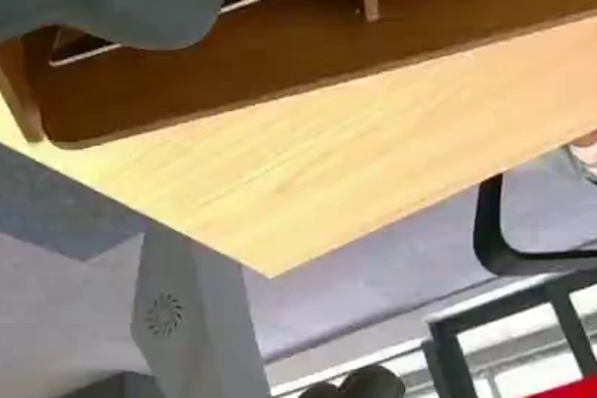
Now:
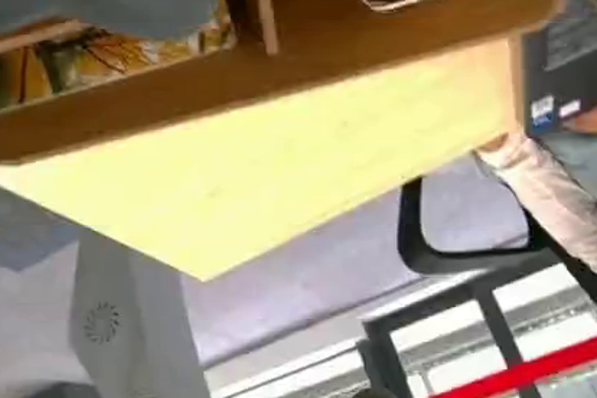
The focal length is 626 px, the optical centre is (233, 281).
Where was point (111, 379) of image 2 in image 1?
[170, 371]
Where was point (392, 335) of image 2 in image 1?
[459, 336]
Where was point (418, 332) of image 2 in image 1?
[487, 334]
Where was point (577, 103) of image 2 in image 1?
out of view
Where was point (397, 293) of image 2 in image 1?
[466, 293]
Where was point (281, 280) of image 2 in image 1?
[344, 276]
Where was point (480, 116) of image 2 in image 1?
[584, 104]
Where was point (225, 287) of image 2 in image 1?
[290, 283]
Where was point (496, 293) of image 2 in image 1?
[573, 296]
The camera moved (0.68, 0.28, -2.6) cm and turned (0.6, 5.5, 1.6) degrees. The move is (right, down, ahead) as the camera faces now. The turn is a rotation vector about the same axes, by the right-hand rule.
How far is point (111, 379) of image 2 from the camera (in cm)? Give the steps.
Match in image 1: (170, 371)
Lens distortion: small
Without the rotation = (170, 371) rotated by (-0.6, -5.5, -1.6) degrees = (111, 382)
Disparity in y = 382 - 379 = 3 px, too small to triangulate
Depth ≈ 131.7 cm
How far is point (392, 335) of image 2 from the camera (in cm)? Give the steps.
Match in image 1: (459, 336)
Lens distortion: small
Without the rotation = (459, 336) rotated by (-0.6, -5.5, -1.6) degrees = (395, 336)
Disparity in x = 395 - 392 = 3 px, too small to triangulate
Depth ≈ 378.6 cm
